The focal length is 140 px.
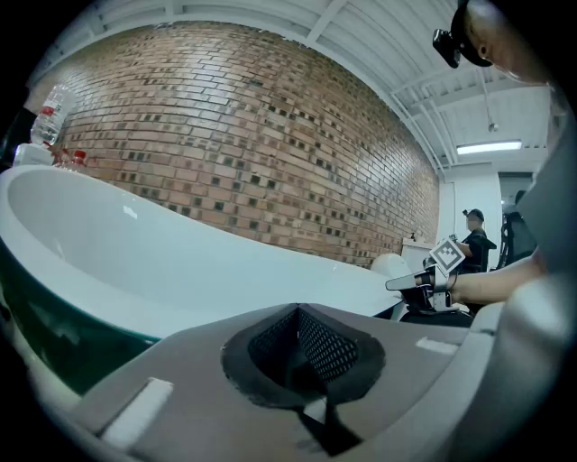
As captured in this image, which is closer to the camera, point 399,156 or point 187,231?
point 187,231

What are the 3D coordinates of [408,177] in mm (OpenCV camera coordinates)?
(1452, -659, 1286)

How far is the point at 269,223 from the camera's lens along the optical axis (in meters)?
0.741

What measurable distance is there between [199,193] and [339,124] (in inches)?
42.17

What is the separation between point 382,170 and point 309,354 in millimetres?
1462

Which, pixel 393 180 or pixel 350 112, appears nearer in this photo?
pixel 350 112

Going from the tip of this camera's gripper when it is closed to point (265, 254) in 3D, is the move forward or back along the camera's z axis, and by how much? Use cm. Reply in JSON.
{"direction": "forward", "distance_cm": 57.1}

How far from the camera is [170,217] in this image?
510 mm

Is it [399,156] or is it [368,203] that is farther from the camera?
[399,156]

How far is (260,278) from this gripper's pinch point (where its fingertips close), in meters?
0.602

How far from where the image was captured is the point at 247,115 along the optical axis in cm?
62.3

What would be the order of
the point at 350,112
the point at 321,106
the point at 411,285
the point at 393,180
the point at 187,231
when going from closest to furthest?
the point at 411,285
the point at 187,231
the point at 321,106
the point at 350,112
the point at 393,180

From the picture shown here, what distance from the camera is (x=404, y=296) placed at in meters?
0.260

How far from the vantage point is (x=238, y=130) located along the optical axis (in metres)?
0.621

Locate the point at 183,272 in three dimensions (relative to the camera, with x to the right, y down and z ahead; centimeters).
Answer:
(-46.5, 18.3, 49.3)

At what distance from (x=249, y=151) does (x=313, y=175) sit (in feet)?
1.324

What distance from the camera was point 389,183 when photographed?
1.114 m

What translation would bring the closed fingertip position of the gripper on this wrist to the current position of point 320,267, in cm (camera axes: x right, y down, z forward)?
(17.3, 16.2, 66.9)

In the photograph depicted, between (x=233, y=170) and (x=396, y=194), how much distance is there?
1488 mm

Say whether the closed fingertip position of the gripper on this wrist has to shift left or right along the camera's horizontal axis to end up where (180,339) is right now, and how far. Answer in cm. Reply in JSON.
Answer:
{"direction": "left", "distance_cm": 6.3}

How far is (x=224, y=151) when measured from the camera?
24.18 inches

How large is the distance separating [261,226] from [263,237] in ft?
0.202

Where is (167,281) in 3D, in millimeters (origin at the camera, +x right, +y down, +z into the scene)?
(-503, 209, 427)

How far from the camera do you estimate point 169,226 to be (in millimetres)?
494

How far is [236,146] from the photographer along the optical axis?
632mm

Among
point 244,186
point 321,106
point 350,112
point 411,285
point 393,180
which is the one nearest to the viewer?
point 411,285

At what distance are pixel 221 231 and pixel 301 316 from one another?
2.037 ft
